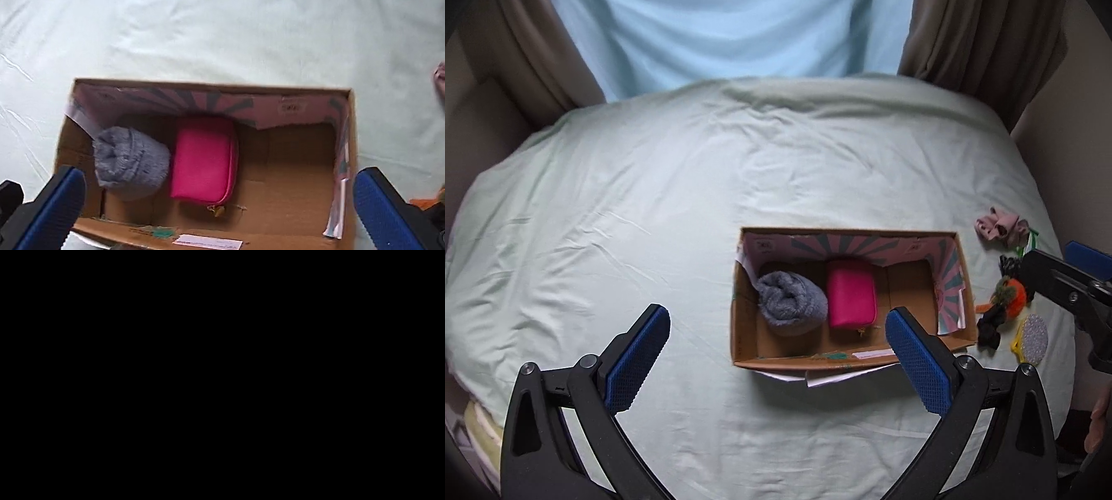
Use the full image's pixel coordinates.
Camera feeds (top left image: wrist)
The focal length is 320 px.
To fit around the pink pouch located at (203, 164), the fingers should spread 76 mm.
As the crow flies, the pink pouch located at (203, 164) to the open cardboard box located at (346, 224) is 168 mm.
